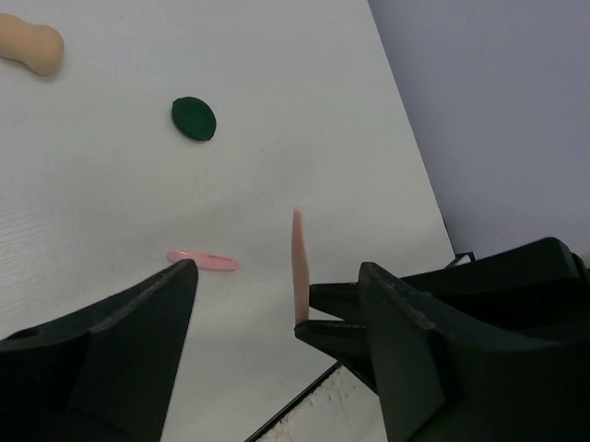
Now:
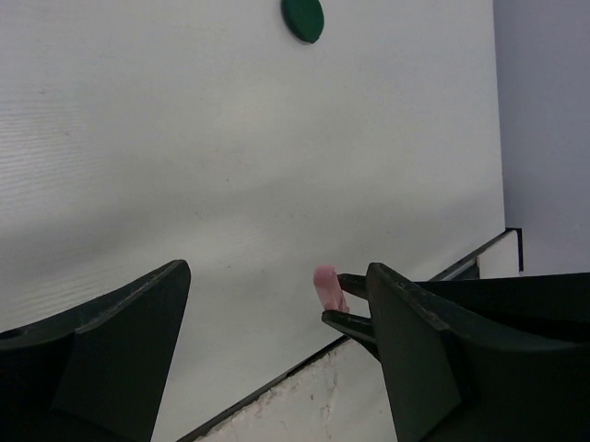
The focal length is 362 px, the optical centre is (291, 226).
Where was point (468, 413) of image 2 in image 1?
on the gripper
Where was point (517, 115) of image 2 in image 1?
[440, 152]
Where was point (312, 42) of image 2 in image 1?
[208, 139]
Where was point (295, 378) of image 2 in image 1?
out of view
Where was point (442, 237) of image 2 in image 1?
hidden
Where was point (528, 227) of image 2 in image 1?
[478, 251]
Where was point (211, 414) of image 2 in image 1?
out of view
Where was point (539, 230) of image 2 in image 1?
[488, 253]
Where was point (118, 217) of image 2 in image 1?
hidden
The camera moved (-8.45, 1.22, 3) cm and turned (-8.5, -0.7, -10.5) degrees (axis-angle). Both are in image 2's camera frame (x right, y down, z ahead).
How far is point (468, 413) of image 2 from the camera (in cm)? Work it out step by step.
Same point in image 1: it moves with the camera, so can't triangulate
Depth by eye ≈ 6.6 cm
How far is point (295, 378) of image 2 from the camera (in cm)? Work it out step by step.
Same point in image 1: out of view, so can't triangulate
Depth by eye ≈ 35.9 cm
